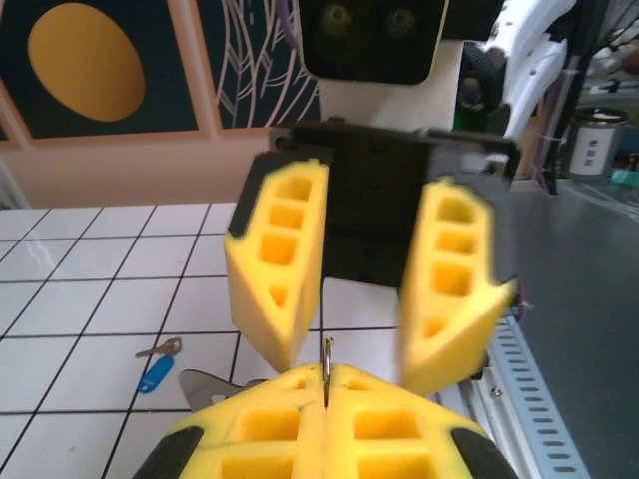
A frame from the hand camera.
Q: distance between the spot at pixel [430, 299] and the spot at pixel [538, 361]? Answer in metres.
0.409 m
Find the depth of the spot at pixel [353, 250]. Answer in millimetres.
168 mm
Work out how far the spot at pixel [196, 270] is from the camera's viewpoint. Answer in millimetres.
570 mm
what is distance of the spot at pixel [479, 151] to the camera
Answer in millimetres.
139 mm
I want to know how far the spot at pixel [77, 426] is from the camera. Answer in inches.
15.5 in
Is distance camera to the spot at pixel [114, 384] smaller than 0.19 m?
nope
